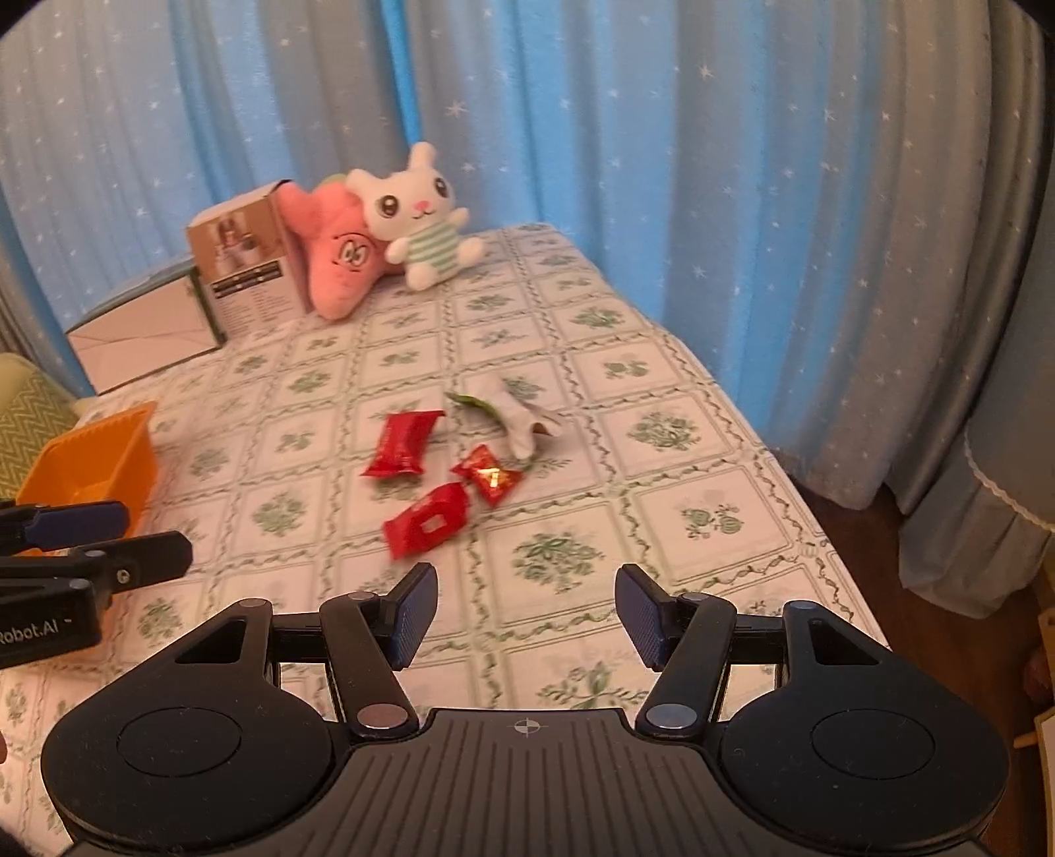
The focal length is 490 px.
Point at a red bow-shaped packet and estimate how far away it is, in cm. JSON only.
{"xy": [481, 468], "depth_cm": 34.0}
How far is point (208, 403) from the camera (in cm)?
49.0
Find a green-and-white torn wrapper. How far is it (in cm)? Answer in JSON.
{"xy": [521, 420], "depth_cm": 36.3}
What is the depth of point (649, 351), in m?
0.446
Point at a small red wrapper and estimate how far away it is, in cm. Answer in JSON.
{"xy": [401, 447], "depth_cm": 35.5}
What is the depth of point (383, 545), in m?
0.322
